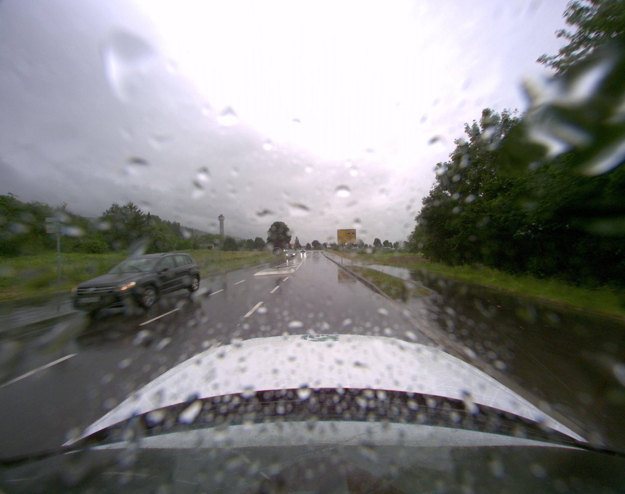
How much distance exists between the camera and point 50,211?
45.9 metres

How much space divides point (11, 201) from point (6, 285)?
5267 centimetres

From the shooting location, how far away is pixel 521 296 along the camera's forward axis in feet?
23.8

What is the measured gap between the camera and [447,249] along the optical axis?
23445mm

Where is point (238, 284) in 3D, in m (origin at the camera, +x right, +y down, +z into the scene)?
(-3.88, 1.88, 11.51)

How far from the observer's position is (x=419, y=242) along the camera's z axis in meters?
28.4

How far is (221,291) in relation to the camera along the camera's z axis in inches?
375

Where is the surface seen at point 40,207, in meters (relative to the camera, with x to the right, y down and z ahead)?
(-51.47, -6.95, 43.48)

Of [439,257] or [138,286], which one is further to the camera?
[439,257]

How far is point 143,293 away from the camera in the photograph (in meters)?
7.02

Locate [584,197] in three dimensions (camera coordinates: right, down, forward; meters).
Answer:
(10.14, -1.80, 8.84)

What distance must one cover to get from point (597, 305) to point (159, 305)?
38.6ft

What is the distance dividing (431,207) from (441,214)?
108cm

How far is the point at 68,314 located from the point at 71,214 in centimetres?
7172

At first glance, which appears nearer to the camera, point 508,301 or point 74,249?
point 508,301

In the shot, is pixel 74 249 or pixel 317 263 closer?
pixel 317 263

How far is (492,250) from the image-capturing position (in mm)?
17858

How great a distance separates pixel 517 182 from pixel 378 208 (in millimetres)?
31569

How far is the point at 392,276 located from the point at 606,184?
7.46 metres

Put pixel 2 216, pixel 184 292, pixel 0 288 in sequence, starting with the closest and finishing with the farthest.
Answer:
pixel 184 292, pixel 0 288, pixel 2 216

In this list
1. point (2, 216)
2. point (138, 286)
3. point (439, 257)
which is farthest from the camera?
point (2, 216)

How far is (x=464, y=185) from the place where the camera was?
18.2 meters

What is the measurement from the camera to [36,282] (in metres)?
11.7
